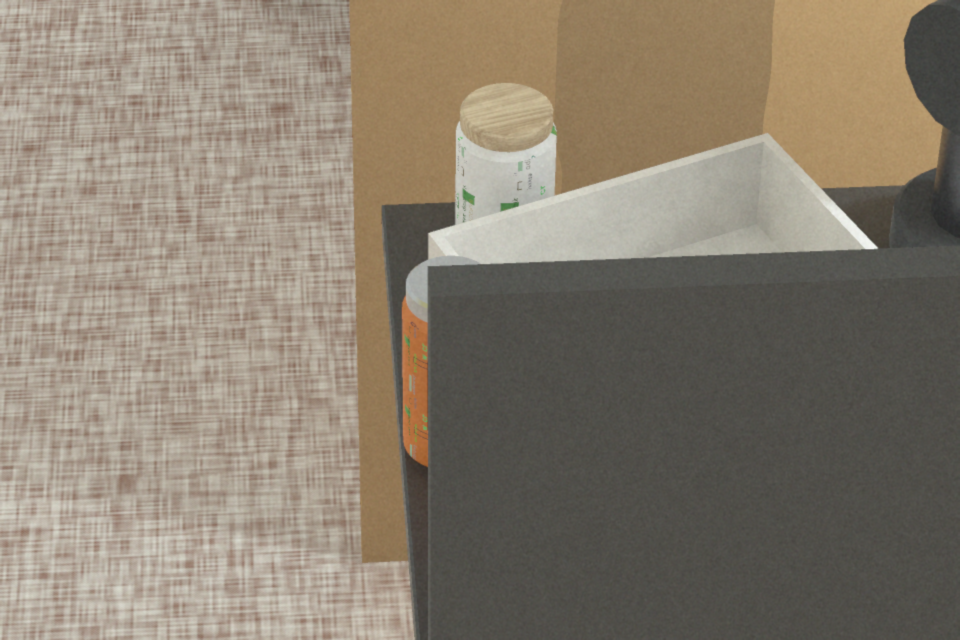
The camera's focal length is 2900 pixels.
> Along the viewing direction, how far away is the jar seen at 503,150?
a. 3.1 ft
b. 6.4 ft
b
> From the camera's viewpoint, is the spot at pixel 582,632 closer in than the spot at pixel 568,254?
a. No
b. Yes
b
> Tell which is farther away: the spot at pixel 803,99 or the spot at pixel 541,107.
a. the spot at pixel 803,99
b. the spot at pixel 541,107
a
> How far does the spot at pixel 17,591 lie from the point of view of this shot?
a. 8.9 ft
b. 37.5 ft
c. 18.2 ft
a
